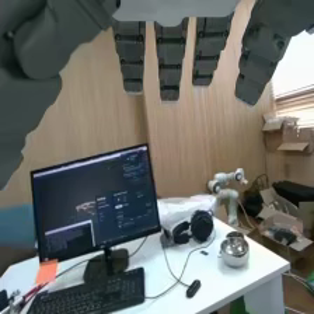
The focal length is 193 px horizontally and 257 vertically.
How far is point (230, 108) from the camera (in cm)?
302.2
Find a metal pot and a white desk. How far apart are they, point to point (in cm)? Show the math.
Metal pot: at (234, 250), depth ≈ 75.1 cm
White desk: at (209, 283), depth ≈ 68.5 cm
Difference across the image ≈ 13.4 cm
Depth difference = 75.1 - 68.5 = 6.6 cm
Distance = sqrt(difference across the image^2 + depth difference^2) = sqrt(13.4^2 + 6.6^2) = 14.9 cm
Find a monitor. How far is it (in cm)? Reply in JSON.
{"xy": [98, 204], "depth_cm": 87.5}
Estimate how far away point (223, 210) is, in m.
2.222
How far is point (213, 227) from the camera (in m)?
1.036
